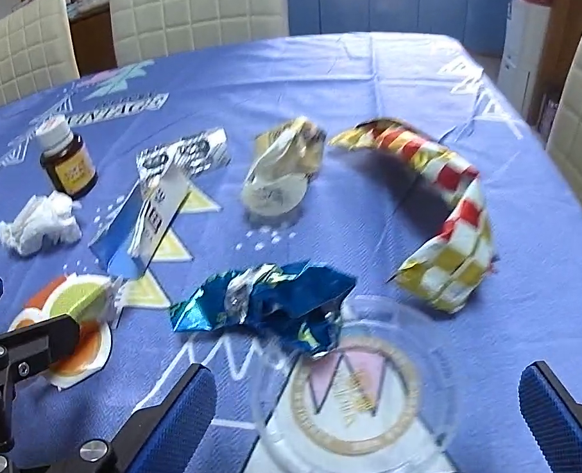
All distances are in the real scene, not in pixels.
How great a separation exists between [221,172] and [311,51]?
0.30m

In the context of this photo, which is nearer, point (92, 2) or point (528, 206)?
point (528, 206)

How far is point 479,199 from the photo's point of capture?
0.546ft

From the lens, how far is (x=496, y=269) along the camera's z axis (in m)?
0.20

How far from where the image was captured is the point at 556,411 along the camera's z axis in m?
0.07

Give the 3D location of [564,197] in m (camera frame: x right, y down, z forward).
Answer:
(0.198, -0.033, 0.239)

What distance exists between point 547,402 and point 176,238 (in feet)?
0.75

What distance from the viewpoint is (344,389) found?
164mm

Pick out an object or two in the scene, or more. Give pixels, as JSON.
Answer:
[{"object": "clear plastic lid", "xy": [362, 417]}]

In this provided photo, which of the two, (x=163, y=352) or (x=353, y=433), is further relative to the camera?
(x=163, y=352)

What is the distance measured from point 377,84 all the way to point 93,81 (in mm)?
496

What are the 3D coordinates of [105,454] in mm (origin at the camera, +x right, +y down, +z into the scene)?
(-42, 44, 69)

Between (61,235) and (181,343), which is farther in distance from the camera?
(61,235)

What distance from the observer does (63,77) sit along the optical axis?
80.5cm

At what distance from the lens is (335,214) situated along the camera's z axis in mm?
248

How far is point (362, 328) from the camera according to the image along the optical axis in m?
0.19

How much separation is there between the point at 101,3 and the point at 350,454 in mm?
1767

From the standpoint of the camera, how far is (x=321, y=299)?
163 mm
